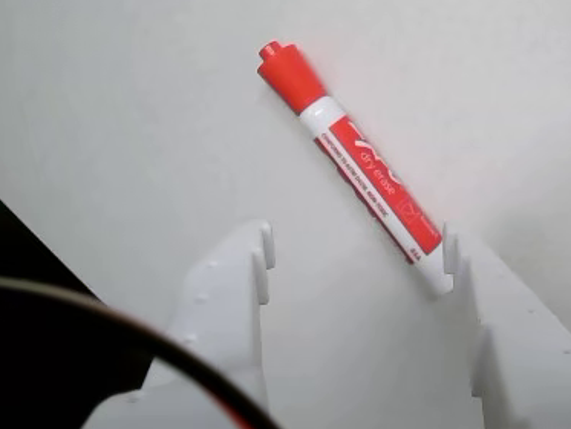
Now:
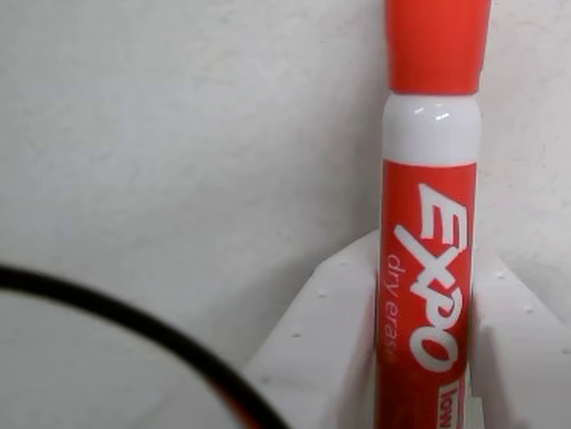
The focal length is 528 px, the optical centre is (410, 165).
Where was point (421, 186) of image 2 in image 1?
[350, 138]
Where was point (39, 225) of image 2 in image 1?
[199, 233]
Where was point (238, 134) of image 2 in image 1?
[276, 150]
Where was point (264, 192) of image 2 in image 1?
[297, 177]
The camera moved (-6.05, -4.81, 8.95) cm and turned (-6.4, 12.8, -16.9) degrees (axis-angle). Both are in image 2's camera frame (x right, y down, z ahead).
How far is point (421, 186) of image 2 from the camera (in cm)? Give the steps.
Same point in image 1: (350, 138)
Lens distortion: small
Without the rotation = (350, 138) rotated by (6.4, -12.8, 16.9) degrees = (246, 40)
Parallax in x = 246 - 421 = -175 px
Pixels from centre = 246 - 410 = -164 px
Depth = (focal length * move right - pixels from centre * move ahead) / parallax = (528 * (-6.05) - (-164) * 8.95) / (-175) = (-3194.4 - (-1467.8)) / (-175) = -1726.6 / (-175) = 9.9 cm
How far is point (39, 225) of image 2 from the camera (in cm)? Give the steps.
Same point in image 1: (199, 233)
Lens distortion: small
Without the rotation = (199, 233) rotated by (6.4, -12.8, 16.9) degrees = (45, 88)
Parallax in y = 88 - 225 = -137 px
Pixels from centre = 88 - 165 = -77 px
Depth = (focal length * move down - pixels from centre * move ahead) / parallax = (528 * (-4.81) - (-77) * 8.95) / (-137) = (-2539.68 - (-689.15)) / (-137) = -1850.53 / (-137) = 13.5 cm
